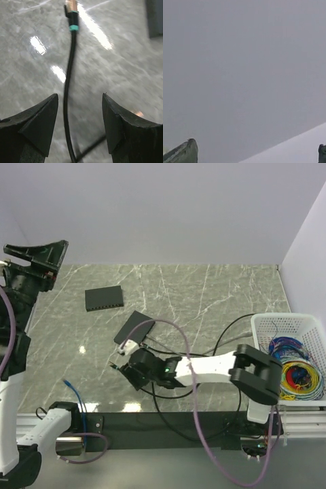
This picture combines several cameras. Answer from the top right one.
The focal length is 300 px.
Prompt: Is point (x=299, y=39) out past 70 in from the camera? Yes or no?
Response: no

Prompt: Which of point (x=252, y=143) and point (x=197, y=25) is at the front, depth-wise?
Response: Point (x=197, y=25) sits closer.

Prompt: Tell me which of point (x=215, y=154) and point (x=296, y=5) sits nearer to the lens.
Response: Point (x=296, y=5) is in front.

Prompt: Find the real distance, not the image one, between point (x=299, y=39) and point (x=296, y=5).
Response: I get 3.9 in.

Prompt: depth from camera for point (x=187, y=117)
Response: Roughly 34.9 in.

Prompt: Camera distance of point (x=304, y=62)?
Response: Estimated at 31.8 in.

